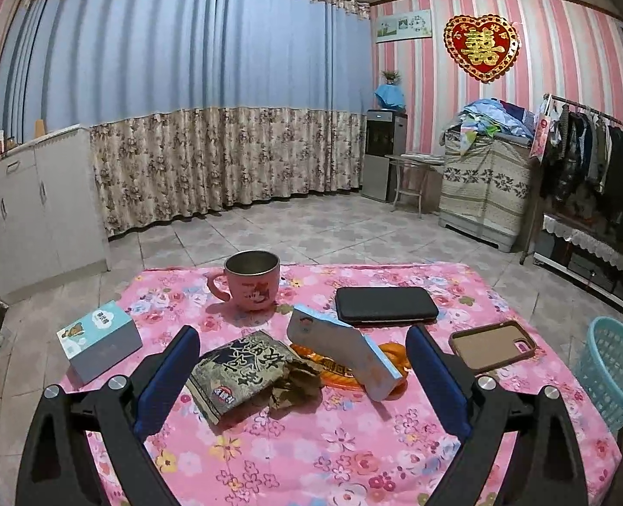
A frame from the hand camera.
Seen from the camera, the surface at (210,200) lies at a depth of 7 ft.
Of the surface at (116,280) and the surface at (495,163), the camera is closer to the surface at (116,280).
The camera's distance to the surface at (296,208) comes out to 8 ft.
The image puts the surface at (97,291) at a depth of 4 ft.
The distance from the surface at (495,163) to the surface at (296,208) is 6 ft.
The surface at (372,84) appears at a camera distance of 9 ft.
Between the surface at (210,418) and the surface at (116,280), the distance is 5 ft.
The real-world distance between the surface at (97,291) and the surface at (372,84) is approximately 11 ft.
